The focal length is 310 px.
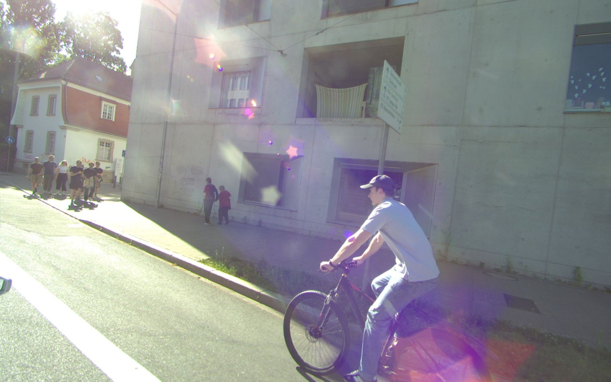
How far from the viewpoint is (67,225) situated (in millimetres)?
8959

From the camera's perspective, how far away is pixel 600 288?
24.1 ft

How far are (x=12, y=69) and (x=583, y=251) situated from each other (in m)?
54.3

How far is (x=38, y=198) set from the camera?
14357 mm

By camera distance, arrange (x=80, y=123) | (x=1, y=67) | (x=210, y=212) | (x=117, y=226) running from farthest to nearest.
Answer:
1. (x=1, y=67)
2. (x=80, y=123)
3. (x=210, y=212)
4. (x=117, y=226)

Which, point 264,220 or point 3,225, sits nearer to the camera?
point 3,225

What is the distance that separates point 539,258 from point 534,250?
23cm

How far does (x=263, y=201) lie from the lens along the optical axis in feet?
40.1

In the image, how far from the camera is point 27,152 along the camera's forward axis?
94.3ft

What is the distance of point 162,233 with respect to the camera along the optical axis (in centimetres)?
864

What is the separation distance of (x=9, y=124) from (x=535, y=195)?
47975 millimetres

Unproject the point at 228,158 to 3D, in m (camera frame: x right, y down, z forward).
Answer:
(-3.21, -1.61, 12.78)

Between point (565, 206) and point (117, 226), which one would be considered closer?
point (565, 206)

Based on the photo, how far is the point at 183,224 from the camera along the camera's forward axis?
10.6 m

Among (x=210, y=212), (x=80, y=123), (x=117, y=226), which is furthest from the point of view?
(x=80, y=123)

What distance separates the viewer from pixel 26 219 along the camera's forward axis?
894 centimetres

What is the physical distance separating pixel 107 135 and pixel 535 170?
32139 millimetres

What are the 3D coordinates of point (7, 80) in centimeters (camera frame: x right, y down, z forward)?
(-3511, -1349, 3680)

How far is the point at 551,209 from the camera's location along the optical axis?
25.7 ft

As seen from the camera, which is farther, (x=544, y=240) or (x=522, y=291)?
(x=544, y=240)

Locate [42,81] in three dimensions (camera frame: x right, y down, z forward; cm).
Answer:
(-2248, -971, 2673)

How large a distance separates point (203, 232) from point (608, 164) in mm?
10533

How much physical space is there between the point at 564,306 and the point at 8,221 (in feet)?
42.4
